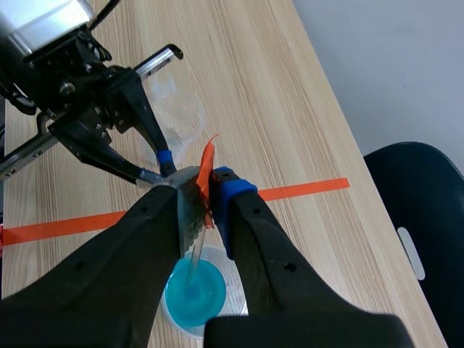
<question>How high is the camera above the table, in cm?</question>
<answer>40.6 cm.</answer>
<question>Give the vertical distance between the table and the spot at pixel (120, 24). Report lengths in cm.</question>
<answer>0.0 cm.</answer>
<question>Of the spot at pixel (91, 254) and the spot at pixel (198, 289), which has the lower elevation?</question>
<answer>The spot at pixel (198, 289).</answer>
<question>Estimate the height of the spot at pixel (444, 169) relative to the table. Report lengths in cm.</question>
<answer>6.5 cm.</answer>
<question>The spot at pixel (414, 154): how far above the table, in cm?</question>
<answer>4.1 cm.</answer>
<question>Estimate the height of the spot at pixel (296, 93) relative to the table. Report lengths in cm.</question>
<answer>0.0 cm.</answer>
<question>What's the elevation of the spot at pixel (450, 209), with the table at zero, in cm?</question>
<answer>4.8 cm.</answer>
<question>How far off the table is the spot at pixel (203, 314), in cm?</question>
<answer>1.8 cm.</answer>
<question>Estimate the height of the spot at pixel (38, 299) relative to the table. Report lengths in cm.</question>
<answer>33.9 cm.</answer>
